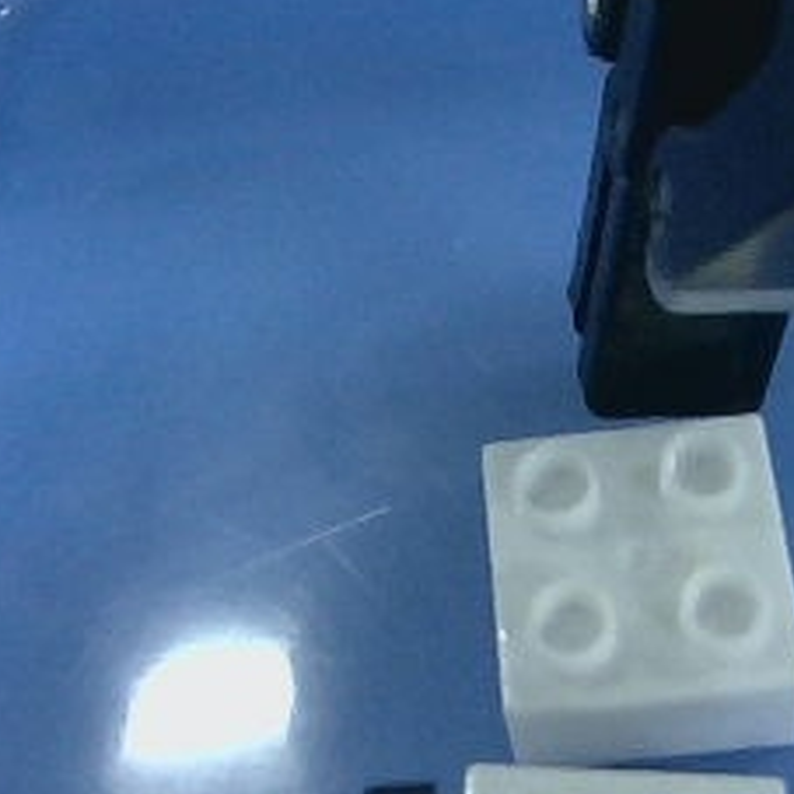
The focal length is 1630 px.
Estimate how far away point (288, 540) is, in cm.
20.1
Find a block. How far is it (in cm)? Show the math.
Position in the image: (638, 557)
Edge pixels: (493, 606), (793, 577)
Apparent span = √((793 - 493)² + (606 - 577)²) = 301 px
Physical span ≈ 3.2 cm
Distance from the camera = focal length · physical span / apparent span = 1630 · 3.2 / 301 = 17.3 cm
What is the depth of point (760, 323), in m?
0.182
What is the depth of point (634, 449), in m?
0.180
